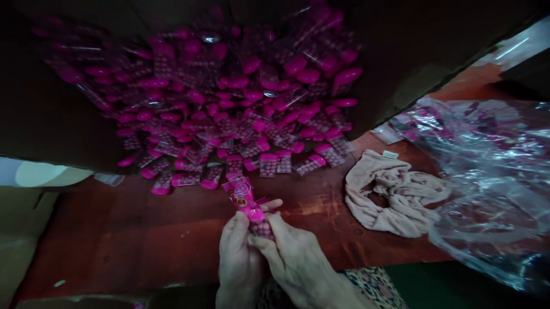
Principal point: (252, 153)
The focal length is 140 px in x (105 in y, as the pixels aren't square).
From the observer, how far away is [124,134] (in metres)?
0.330

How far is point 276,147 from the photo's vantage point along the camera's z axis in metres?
0.327

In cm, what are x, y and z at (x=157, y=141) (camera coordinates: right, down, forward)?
(-23.6, -4.0, 33.6)

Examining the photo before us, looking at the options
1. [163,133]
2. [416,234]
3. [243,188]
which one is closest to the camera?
[243,188]

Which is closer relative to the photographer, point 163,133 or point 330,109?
point 330,109

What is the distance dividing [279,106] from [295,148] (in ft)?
0.407

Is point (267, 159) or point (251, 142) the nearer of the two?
point (267, 159)

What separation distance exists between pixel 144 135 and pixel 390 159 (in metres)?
0.576

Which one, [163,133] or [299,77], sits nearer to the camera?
[299,77]

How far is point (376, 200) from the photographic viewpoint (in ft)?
0.850

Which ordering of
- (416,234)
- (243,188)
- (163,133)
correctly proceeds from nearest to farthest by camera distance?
1. (243,188)
2. (416,234)
3. (163,133)

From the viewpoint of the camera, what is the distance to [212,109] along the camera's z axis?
30.5 centimetres

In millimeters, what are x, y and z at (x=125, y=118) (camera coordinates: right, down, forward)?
(-269, -101, 288)

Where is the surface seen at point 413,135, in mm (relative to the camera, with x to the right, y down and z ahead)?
(349, -52, 293)

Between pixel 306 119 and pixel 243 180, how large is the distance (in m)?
0.208

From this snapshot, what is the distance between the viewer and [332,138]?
0.309 m

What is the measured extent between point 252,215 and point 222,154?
7.82 inches

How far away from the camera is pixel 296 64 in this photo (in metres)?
0.238

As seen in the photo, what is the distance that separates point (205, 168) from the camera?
0.333m

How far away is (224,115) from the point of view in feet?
0.974

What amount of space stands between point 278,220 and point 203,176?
0.709 ft

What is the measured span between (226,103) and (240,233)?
32.5 centimetres

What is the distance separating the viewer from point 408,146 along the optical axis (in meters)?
0.301
